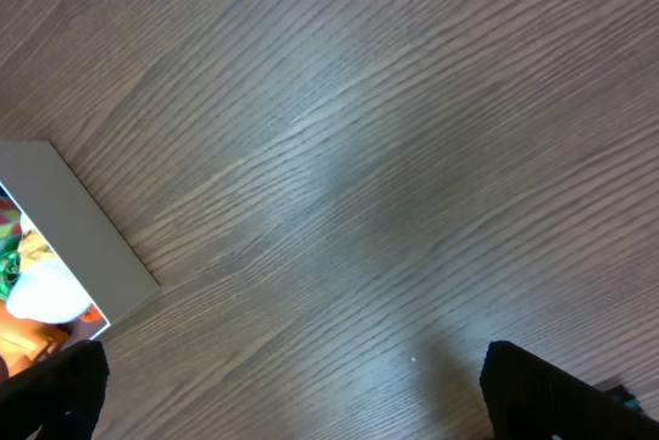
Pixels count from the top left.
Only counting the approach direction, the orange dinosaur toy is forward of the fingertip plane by 23.0cm.
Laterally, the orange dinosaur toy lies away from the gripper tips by 26.5cm to the left.
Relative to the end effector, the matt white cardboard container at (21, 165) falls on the left.
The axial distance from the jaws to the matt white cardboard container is 26.5cm.
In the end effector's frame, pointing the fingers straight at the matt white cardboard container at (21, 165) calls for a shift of 24.0cm to the left and 3.2cm down.
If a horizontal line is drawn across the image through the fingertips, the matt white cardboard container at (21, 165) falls above it.
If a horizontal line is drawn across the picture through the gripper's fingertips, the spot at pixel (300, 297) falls above it.
